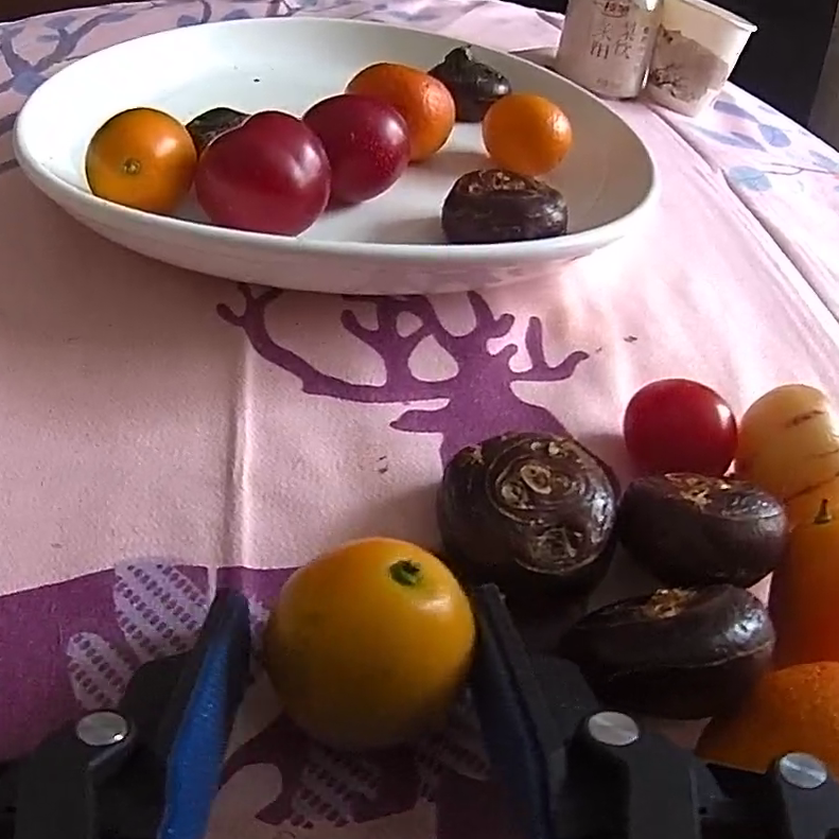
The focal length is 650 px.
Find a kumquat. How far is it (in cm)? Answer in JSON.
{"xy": [833, 590], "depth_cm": 11.2}
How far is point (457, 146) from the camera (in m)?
0.271
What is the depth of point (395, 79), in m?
0.220
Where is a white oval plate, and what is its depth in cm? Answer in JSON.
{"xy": [363, 268], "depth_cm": 15.9}
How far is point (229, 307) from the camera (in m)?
0.190
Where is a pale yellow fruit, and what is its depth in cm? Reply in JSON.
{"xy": [793, 447], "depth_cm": 13.3}
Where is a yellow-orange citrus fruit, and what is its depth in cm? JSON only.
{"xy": [368, 650], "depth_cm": 9.9}
